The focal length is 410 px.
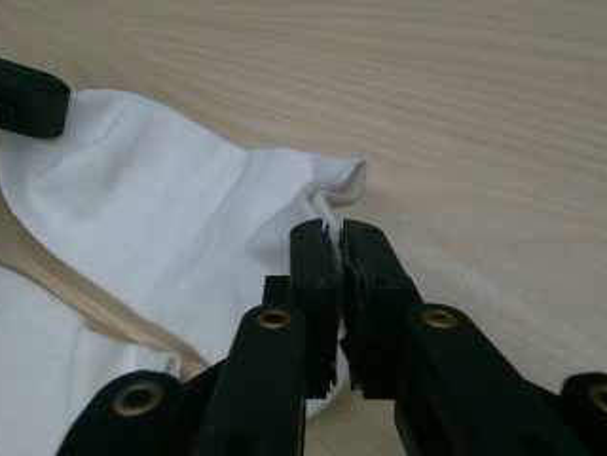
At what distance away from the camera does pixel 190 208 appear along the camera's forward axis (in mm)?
181

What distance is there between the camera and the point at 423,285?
147 mm

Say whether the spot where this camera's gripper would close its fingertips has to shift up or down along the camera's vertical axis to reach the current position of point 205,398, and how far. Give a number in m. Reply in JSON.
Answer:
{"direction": "down", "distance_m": 0.020}

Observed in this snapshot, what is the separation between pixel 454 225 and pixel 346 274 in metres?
0.080

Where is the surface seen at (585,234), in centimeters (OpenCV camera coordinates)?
(9.9, 0.2, 14.5)

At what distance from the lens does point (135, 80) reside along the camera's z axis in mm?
250

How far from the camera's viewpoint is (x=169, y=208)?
0.183m

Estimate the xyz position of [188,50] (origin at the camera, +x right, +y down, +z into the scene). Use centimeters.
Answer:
(-7.2, -11.1, 25.6)

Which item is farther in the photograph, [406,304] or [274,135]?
[274,135]

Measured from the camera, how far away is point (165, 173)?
18.9cm

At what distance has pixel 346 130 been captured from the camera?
0.635 ft

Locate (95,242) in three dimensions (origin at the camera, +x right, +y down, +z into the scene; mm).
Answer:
(-92, 6, 181)

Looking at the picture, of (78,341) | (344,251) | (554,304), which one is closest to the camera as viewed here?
(344,251)

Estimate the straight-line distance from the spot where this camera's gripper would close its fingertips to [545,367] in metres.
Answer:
0.077

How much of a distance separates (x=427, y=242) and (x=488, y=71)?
0.097 metres

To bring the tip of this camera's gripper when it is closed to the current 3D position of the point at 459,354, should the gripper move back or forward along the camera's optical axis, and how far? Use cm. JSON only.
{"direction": "back", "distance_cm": 5.1}

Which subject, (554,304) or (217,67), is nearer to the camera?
(554,304)

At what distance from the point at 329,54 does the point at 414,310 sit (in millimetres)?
187

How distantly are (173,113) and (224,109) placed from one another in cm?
3.1

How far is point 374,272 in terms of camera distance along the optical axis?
80mm

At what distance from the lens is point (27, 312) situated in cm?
17.6

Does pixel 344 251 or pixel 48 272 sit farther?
pixel 48 272

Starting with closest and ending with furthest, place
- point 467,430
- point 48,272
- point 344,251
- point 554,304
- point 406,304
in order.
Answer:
point 467,430 → point 406,304 → point 344,251 → point 554,304 → point 48,272

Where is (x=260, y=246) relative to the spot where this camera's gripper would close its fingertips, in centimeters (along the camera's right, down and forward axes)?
(-2.3, 0.0, 3.8)

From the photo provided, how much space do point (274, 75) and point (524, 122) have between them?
127 millimetres

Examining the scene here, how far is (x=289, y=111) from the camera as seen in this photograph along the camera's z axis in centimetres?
20.8

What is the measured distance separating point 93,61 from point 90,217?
14.4 cm
